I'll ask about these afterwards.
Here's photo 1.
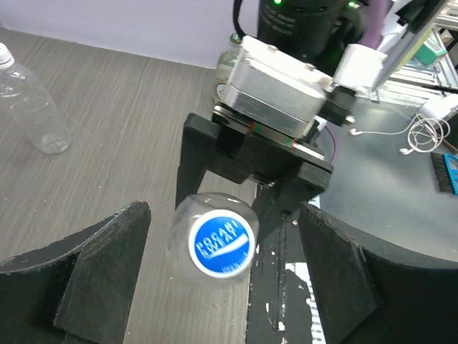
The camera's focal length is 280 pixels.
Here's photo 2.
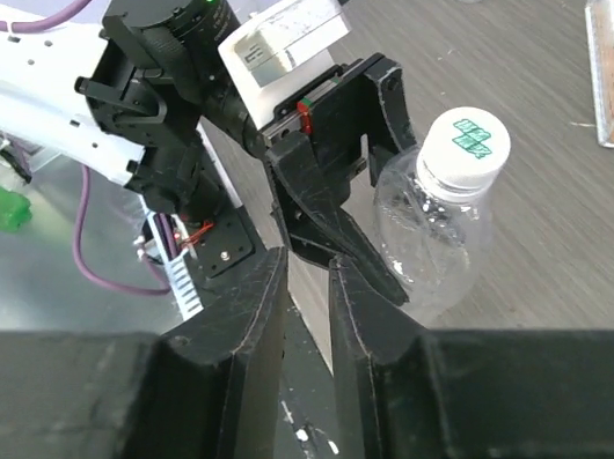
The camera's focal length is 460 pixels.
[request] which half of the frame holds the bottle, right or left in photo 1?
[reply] left
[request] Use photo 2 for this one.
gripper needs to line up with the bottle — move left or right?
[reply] right
